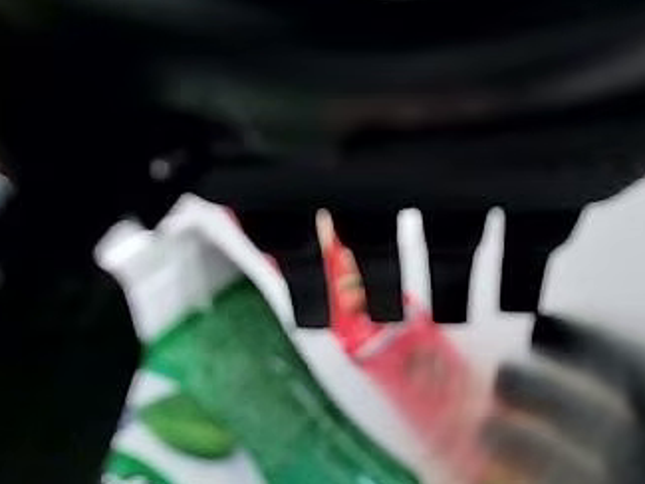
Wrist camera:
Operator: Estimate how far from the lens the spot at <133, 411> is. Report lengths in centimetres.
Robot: 12.5cm.
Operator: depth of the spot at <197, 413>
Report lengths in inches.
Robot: 5.0in.
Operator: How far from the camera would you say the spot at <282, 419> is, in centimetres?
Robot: 12.9cm.
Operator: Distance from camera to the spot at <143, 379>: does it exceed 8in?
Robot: No.
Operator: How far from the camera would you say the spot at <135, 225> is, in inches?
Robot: 3.0in.
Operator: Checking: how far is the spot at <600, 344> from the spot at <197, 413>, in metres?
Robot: 0.086m.
